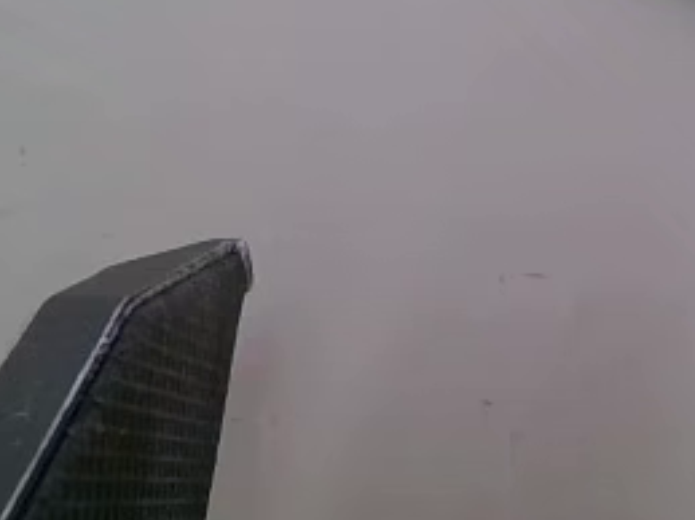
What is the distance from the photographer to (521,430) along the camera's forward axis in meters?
0.128

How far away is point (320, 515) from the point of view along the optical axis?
4.89 inches

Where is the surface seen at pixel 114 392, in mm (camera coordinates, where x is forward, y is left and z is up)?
(72, 15, -9)

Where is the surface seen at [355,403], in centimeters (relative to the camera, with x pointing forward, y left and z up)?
(13.3, -0.1, -1.8)

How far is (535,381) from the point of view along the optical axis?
0.431ft

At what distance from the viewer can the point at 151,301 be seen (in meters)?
0.080

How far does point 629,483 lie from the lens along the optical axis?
121 millimetres

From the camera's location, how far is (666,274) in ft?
0.454

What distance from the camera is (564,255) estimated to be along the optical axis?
143 mm

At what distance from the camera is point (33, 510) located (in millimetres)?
63

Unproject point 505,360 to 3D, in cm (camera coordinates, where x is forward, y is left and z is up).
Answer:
(13.4, -2.0, -1.3)

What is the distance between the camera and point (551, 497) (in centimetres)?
12.2
